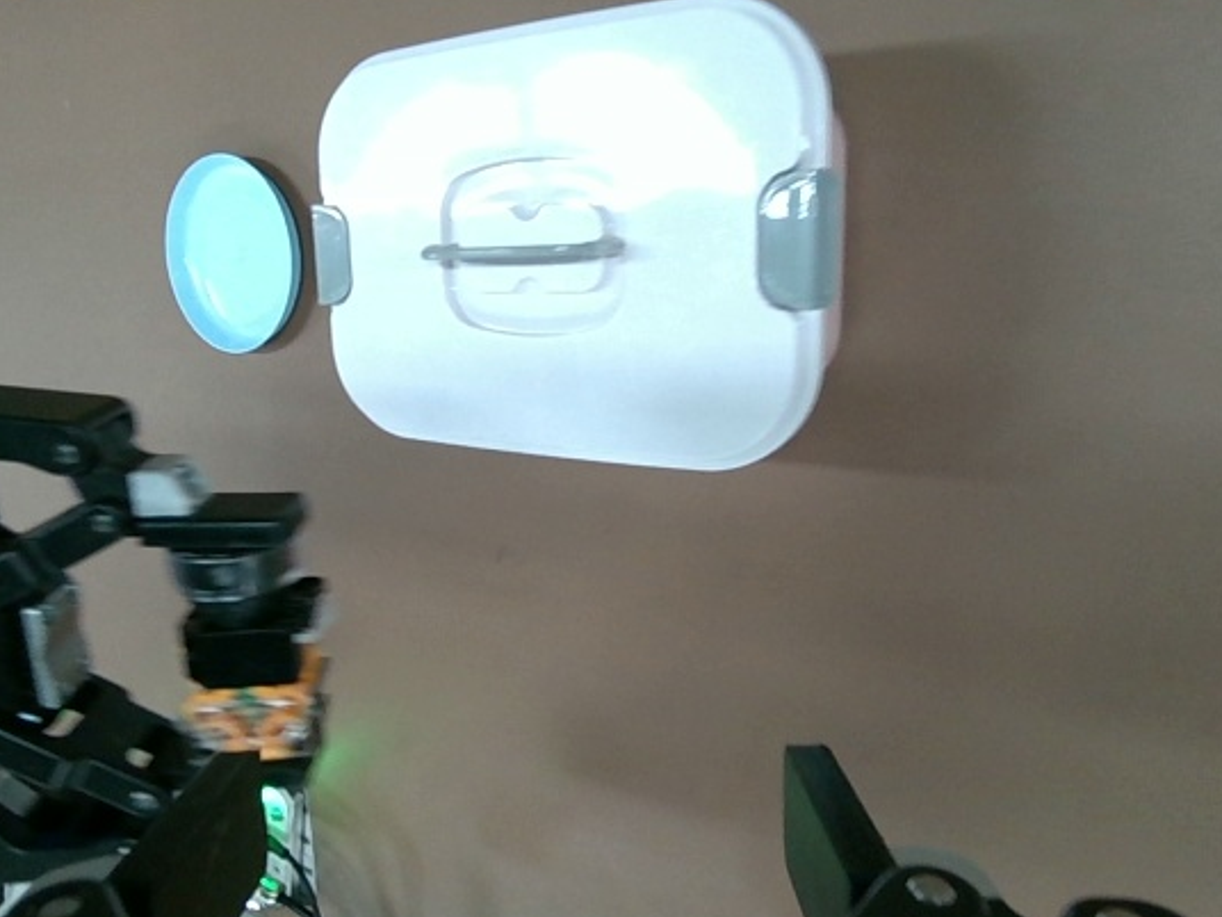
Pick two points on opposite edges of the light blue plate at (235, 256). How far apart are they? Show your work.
Real size ≈ 18.1 cm
Edges: (234, 156), (234, 352)
Apparent size = 352 - 156 = 196 px
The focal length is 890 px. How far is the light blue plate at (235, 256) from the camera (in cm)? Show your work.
Distance from the camera = focal length * real size / apparent size = 890 * 18.1 / 196 = 82.2 cm
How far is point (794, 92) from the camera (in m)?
0.407
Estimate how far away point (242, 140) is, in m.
0.821
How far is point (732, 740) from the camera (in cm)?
67.1
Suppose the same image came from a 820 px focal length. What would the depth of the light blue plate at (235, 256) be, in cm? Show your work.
Distance from the camera = focal length * real size / apparent size = 820 * 18.1 / 196 = 75.7 cm
